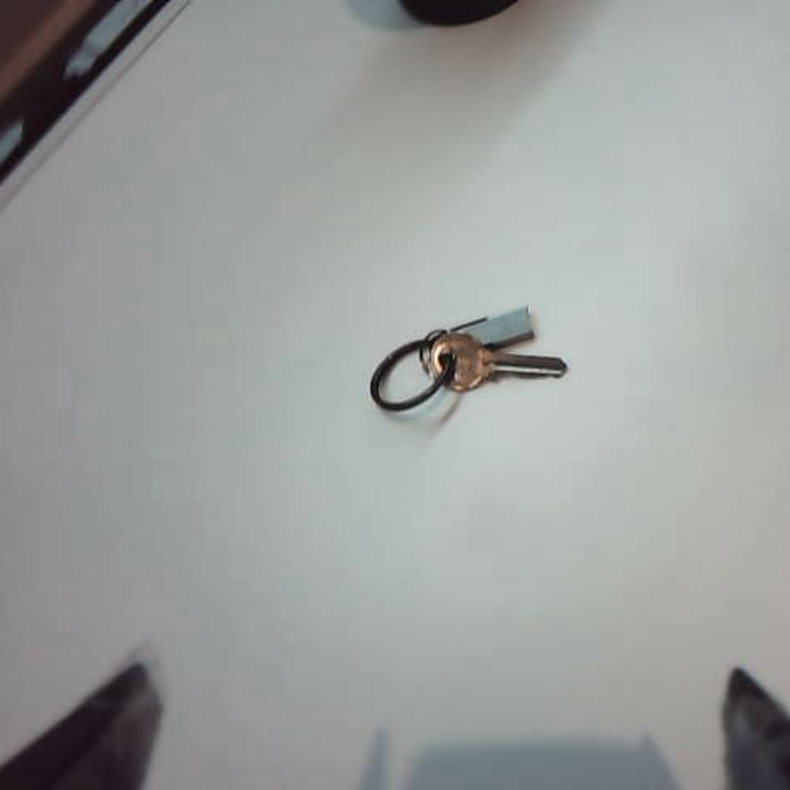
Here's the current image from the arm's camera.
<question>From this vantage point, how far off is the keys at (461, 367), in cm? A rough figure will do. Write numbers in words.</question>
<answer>twenty-nine centimetres</answer>
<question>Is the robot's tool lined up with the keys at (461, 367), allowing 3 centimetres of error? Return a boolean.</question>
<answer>false</answer>
